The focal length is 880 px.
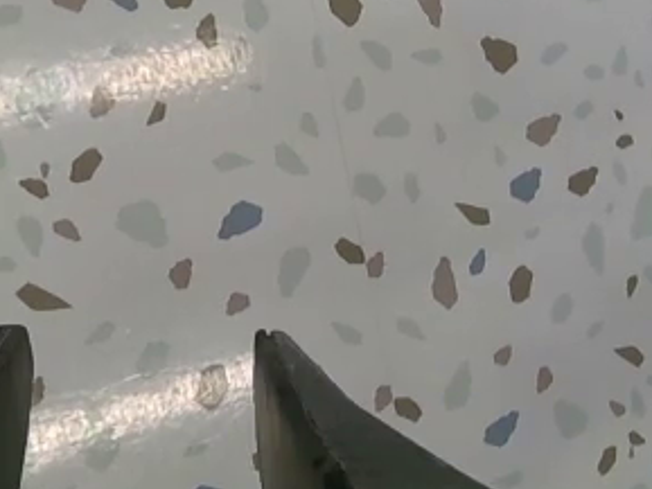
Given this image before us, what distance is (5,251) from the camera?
276 millimetres

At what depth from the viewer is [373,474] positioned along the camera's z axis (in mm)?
89

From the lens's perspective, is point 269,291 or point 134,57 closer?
point 134,57

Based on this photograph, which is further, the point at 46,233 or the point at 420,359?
the point at 420,359

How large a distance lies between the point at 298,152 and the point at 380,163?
3.6 centimetres

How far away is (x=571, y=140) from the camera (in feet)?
1.317

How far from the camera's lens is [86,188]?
0.951 ft

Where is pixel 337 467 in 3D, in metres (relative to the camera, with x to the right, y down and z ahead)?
(0.001, 0.022, 0.090)

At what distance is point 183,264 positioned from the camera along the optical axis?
0.308m

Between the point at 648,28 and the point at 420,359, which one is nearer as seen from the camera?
the point at 420,359

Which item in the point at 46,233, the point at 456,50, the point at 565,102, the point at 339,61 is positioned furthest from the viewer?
the point at 565,102

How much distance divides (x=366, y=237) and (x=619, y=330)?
13.8 cm

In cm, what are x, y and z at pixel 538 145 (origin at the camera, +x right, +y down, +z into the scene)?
(8.9, -4.3, 39.2)

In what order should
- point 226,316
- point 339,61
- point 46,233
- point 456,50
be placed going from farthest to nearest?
point 456,50 > point 339,61 > point 226,316 > point 46,233

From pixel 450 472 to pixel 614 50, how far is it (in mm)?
362

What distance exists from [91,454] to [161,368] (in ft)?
0.122

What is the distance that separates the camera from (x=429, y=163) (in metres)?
0.363

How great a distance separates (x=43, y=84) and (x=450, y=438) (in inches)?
8.30

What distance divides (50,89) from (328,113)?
4.23 inches

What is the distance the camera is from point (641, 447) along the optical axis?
16.58 inches

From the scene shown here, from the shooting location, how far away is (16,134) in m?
0.278

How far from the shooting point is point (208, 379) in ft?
1.027

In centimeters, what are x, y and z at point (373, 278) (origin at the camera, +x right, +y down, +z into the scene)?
(1.7, 1.3, 34.9)
